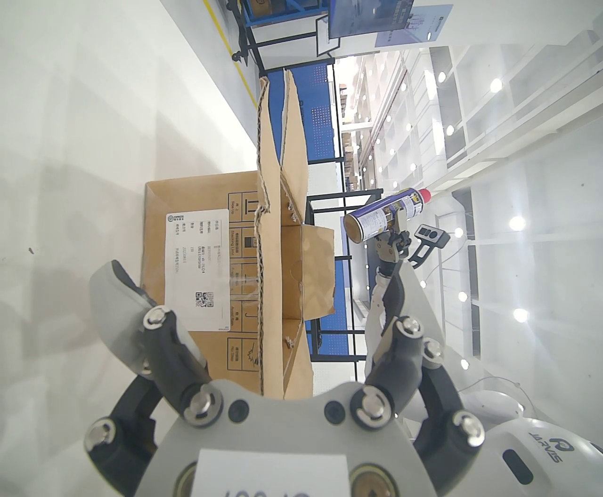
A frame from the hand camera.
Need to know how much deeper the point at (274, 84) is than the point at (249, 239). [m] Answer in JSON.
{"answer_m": 2.98}
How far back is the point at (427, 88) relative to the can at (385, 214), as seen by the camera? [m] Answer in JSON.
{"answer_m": 3.69}
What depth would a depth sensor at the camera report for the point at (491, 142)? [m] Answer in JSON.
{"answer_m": 3.59}
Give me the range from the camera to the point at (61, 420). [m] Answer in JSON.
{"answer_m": 0.15}
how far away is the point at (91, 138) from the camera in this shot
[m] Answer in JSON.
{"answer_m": 0.19}
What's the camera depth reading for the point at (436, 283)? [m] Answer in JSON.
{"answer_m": 5.14}
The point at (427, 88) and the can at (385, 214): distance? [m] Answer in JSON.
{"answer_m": 5.43}
